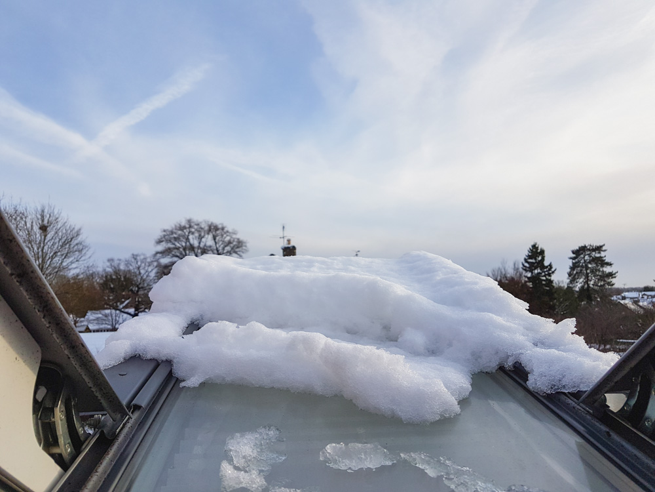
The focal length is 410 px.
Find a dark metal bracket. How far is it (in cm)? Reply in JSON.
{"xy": [57, 417], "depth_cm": 39.6}
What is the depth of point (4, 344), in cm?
35.1
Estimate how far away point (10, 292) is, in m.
0.358
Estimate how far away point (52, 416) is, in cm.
39.2
